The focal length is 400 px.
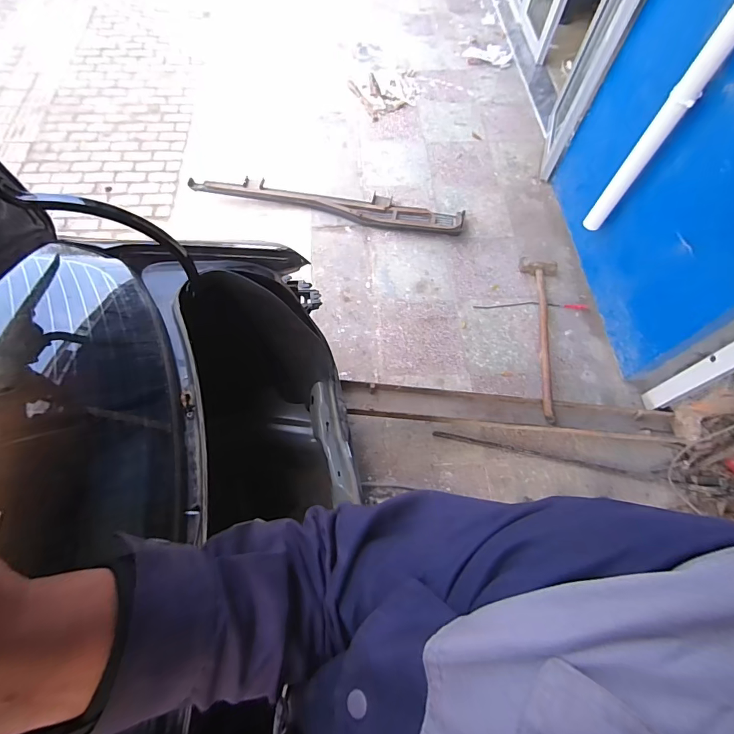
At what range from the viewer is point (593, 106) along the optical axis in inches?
75.48

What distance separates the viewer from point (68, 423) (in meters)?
0.651

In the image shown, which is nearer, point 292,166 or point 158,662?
point 158,662

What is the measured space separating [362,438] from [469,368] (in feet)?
1.889

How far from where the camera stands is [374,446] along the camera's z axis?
1616 millimetres

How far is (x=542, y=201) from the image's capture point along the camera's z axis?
2258mm

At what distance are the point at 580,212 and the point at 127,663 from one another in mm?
2331

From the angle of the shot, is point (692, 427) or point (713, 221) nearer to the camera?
point (713, 221)

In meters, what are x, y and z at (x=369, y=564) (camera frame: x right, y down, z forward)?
(0.002, 0.142, 0.288)

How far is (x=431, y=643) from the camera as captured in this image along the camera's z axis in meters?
0.205

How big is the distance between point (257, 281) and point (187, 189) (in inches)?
75.69

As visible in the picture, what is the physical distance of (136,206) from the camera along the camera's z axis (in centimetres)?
243.5

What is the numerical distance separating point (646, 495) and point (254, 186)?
2364mm

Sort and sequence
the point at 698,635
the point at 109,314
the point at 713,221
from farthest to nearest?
the point at 713,221 → the point at 109,314 → the point at 698,635

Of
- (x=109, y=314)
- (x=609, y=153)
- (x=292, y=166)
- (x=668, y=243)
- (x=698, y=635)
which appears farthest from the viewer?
(x=292, y=166)

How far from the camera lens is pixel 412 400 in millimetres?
1543

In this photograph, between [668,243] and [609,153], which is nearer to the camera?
[668,243]

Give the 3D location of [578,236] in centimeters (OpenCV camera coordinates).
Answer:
(107.8, -66.6, 203.8)

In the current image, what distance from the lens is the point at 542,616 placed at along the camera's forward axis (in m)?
0.181

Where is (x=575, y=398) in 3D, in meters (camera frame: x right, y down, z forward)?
(0.890, 0.133, 1.710)

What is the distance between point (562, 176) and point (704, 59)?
847mm

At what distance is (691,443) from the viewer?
1.628 metres

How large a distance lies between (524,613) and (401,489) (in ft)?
4.660
